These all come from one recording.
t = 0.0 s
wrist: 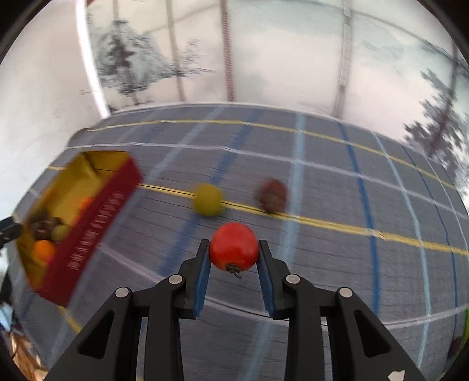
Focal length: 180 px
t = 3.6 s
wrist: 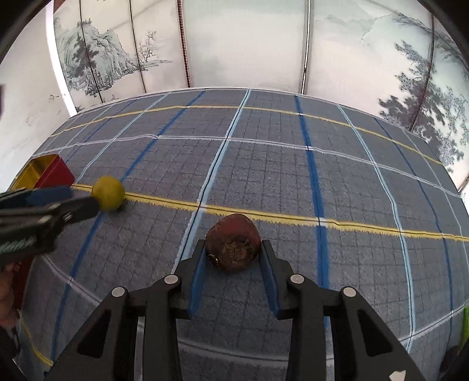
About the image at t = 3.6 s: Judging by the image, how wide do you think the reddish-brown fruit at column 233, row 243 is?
~0.035 meters.
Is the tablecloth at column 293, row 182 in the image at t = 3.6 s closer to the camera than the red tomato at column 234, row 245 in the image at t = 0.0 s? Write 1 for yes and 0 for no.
0
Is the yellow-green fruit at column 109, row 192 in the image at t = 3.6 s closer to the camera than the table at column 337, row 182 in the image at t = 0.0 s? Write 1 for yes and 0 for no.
1
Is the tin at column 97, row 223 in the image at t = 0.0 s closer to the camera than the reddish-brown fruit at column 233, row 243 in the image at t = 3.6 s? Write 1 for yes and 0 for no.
0
